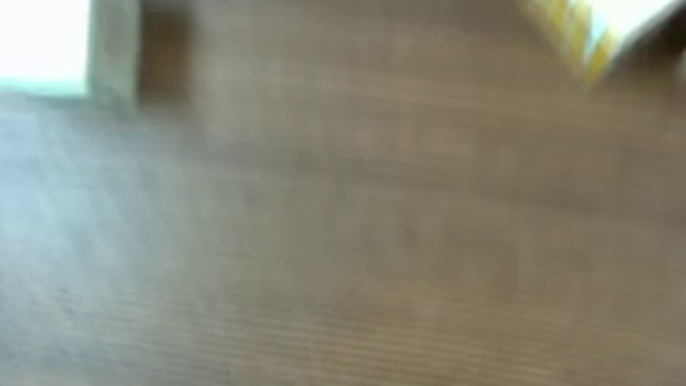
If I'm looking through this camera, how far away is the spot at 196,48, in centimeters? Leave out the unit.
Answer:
21.0
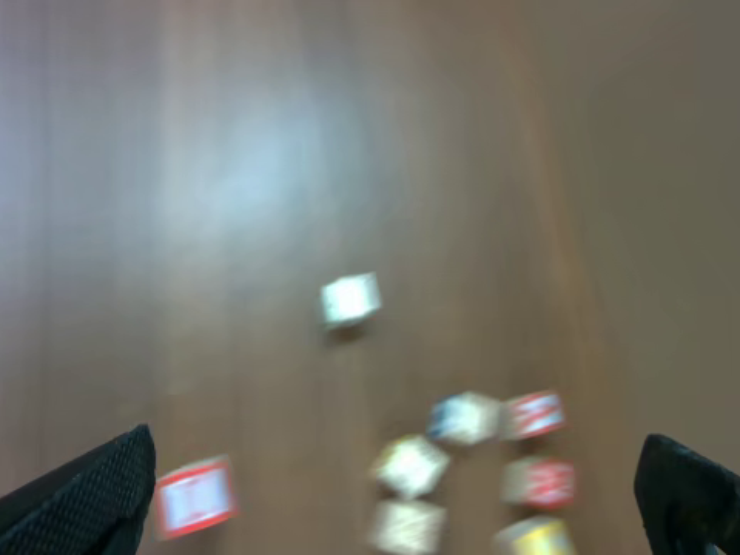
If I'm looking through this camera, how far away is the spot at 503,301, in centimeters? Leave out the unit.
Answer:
45.9
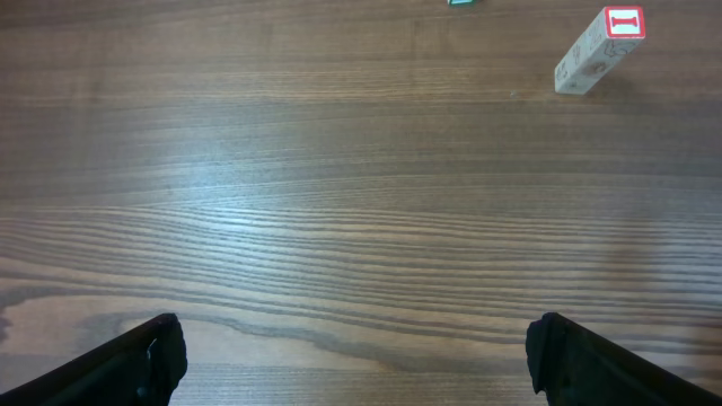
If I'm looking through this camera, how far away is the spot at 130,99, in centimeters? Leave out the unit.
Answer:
41.7
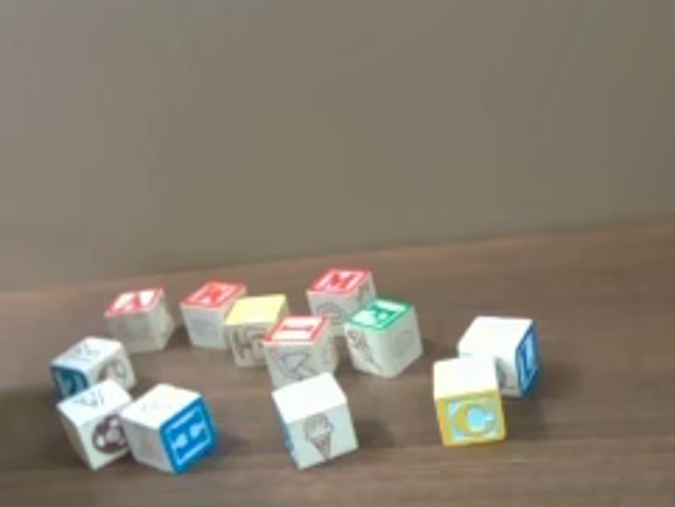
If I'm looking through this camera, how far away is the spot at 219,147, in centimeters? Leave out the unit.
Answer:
64.1
